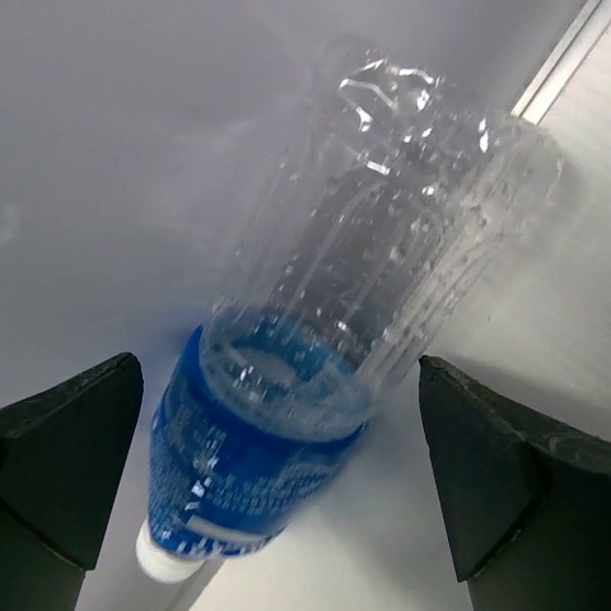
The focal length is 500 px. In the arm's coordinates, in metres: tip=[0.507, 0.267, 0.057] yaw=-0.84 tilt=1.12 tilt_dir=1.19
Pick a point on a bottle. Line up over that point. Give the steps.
Bottle: at (405, 183)
Spot straight below the gripper: (277, 366)
Offset right in the image: about 0.030 m
Offset up in the image: about 0.055 m
Image right, in the arm's axes = (cos(yaw), sin(yaw)) = (cos(-0.84), sin(-0.84)) = (0.667, -0.745)
Image up, in the arm's axes = (-sin(yaw), cos(yaw)) = (0.745, 0.667)
Move = offset right * image right + offset up * image up = 0.030 * (0.667, -0.745) + 0.055 * (0.745, 0.667) = (0.061, 0.014) m
Target = tip + move = (0.507, 0.267) + (0.061, 0.014) = (0.568, 0.281) m
Length of the move = sqrt(0.061^2 + 0.014^2) = 0.063 m
Lined up before the move (within 0.02 m)? 0.063 >= 0.02, so no
